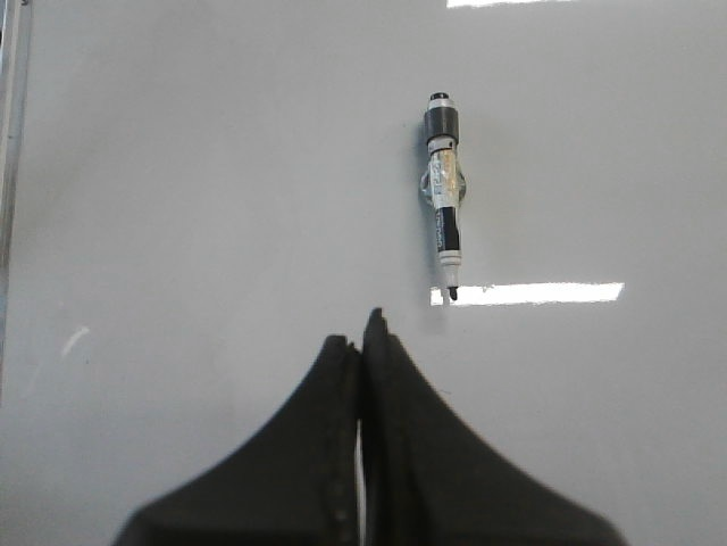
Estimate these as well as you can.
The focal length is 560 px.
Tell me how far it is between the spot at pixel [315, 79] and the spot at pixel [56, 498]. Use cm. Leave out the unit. 32.6
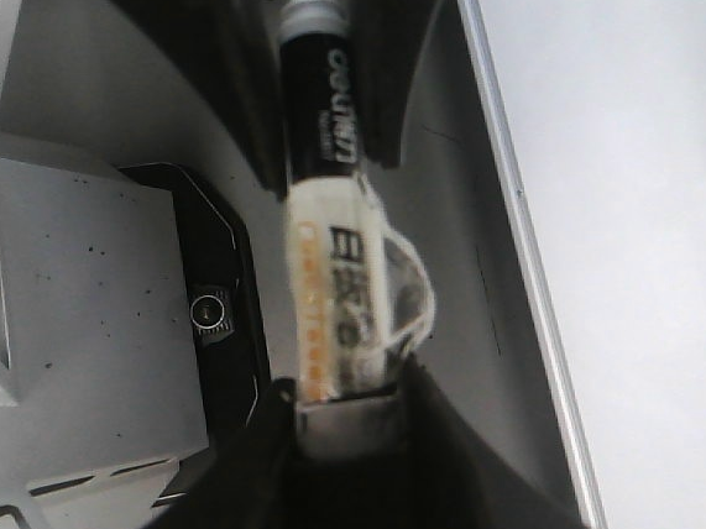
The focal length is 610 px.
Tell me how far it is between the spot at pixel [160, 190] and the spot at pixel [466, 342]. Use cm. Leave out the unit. 55.7
